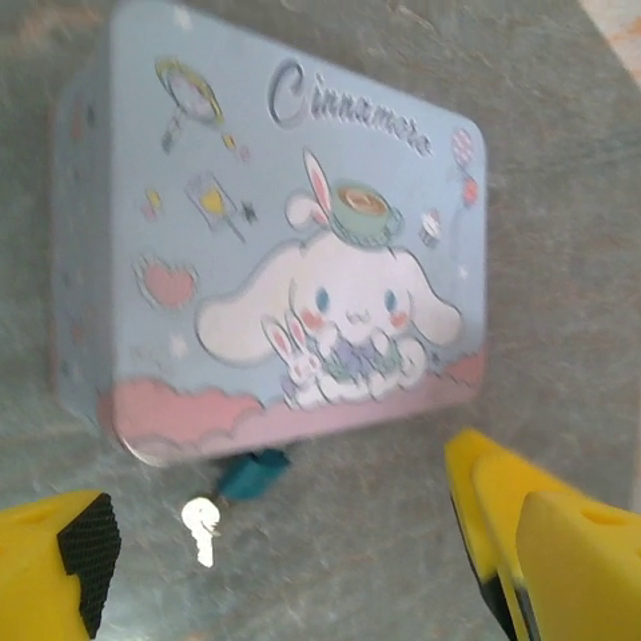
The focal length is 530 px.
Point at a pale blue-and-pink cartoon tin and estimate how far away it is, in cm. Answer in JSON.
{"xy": [289, 227], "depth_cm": 17.1}
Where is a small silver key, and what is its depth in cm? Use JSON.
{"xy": [202, 524], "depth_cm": 23.7}
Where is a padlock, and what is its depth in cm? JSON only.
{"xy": [253, 474], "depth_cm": 22.5}
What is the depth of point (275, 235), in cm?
16.8
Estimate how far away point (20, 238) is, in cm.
18.8
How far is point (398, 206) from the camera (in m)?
0.205
